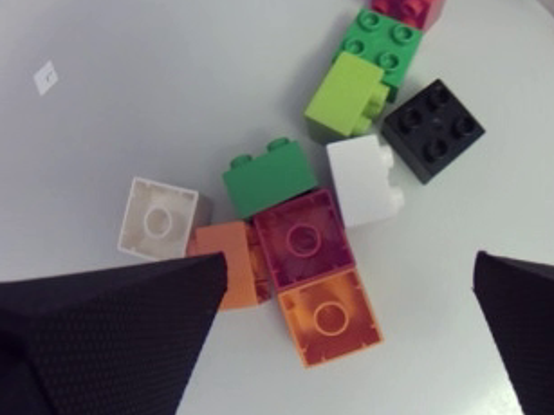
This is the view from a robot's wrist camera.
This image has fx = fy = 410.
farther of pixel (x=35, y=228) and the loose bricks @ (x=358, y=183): Pixel (x=35, y=228)
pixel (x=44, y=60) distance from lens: 21.6 centimeters
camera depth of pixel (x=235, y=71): 19.3 centimeters
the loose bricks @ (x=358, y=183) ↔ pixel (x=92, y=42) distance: 17.7 centimeters
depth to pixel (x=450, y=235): 16.7 centimeters
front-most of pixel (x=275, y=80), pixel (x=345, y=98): Pixel (x=345, y=98)
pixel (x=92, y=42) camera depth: 21.1 centimeters
